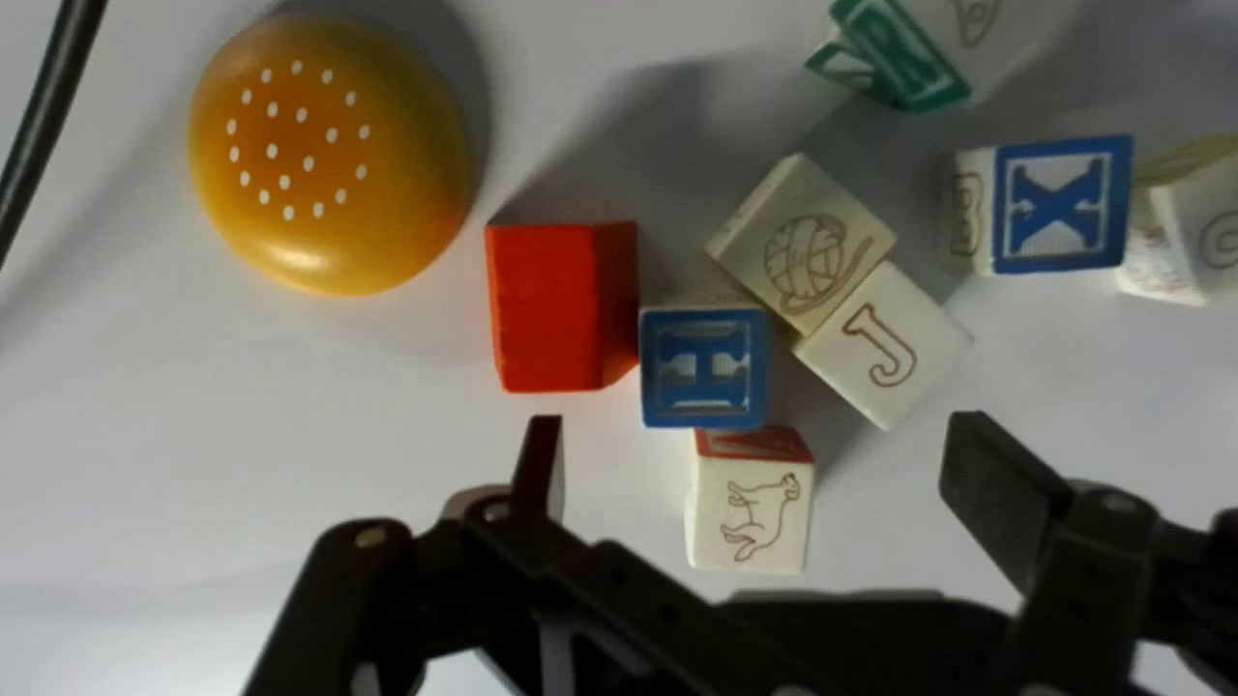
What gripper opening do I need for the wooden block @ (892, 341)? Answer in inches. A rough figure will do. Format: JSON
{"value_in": 1}

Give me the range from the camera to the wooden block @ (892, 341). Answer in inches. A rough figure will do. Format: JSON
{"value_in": 7}

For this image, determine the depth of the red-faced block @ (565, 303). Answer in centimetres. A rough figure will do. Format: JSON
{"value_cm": 16}

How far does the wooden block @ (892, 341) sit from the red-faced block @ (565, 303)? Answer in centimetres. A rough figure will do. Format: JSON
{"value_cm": 8}

